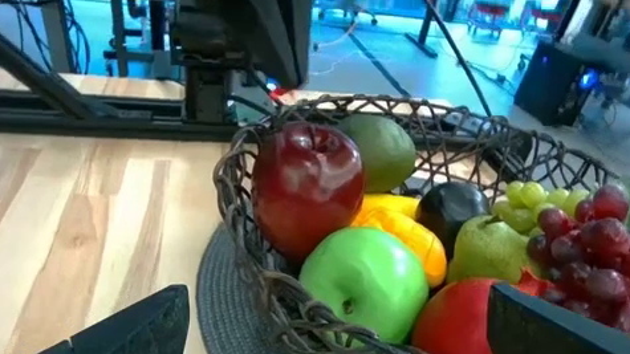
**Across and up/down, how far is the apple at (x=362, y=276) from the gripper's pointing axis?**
2.3 cm right, 5.5 cm down

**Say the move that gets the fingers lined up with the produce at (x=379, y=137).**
5.0 cm right, 0.6 cm up

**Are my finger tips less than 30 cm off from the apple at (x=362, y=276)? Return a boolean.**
True

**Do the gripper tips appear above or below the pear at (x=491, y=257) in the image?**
Below

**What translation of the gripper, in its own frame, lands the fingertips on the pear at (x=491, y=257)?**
10.3 cm right, 5.0 cm down, 14.6 cm forward

